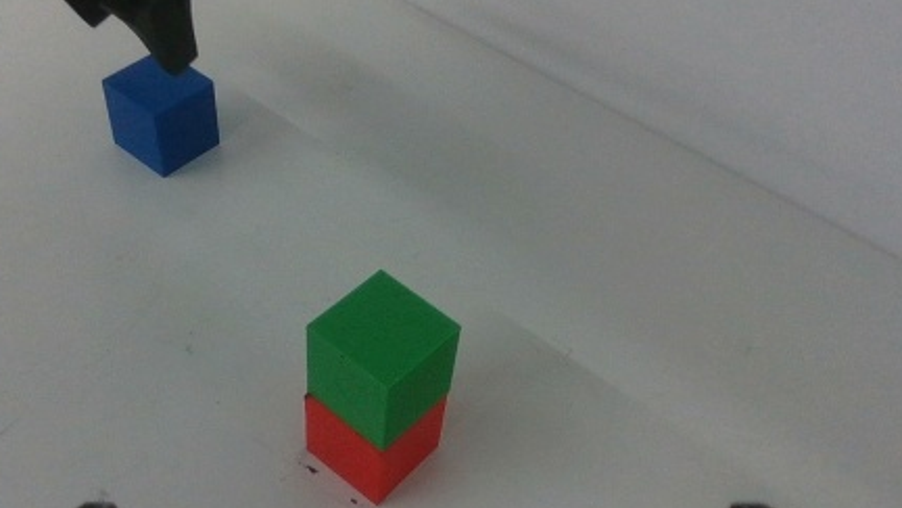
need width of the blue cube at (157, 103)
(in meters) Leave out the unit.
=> 0.077
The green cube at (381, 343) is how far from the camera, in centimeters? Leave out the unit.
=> 41.0
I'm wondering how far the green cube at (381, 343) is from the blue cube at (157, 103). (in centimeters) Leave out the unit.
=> 27.7
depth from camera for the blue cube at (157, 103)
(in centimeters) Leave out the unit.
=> 59.9
